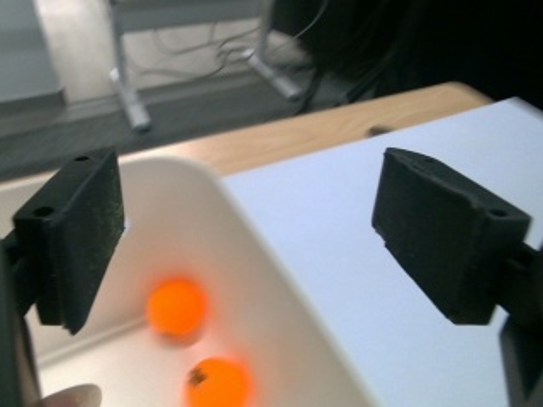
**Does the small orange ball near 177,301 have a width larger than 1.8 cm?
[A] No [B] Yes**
B

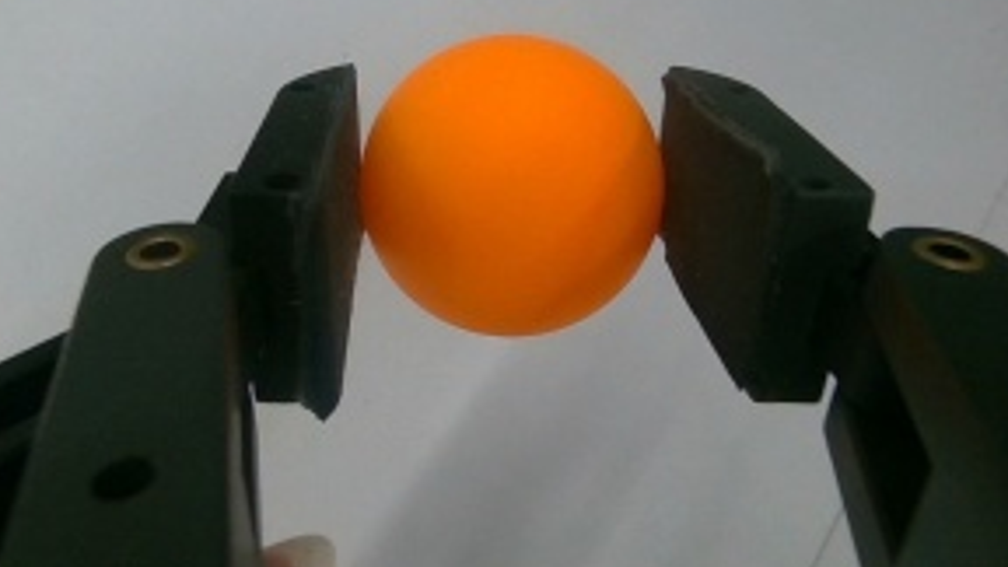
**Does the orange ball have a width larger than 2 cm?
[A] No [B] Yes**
B

